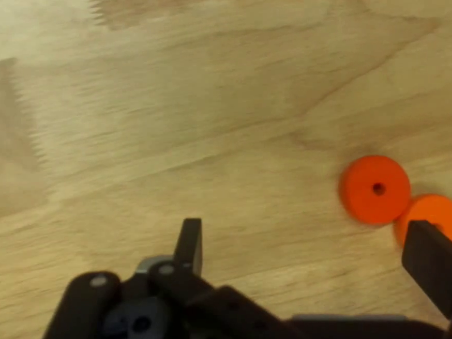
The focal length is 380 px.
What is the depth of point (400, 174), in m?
0.20
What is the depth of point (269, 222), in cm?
20.3
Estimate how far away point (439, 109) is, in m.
0.22
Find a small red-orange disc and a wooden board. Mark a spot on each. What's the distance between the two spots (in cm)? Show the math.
Small red-orange disc: at (375, 187), depth ~ 20.5 cm
Wooden board: at (108, 118), depth ~ 19.5 cm
Difference in the image plane ~ 14.6 cm
Depth difference = 20.5 - 19.5 = 1.0 cm
Distance = sqrt(difference in the image plane**2 + depth difference**2) = sqrt(14.6**2 + 1.0**2) = 14.6 cm
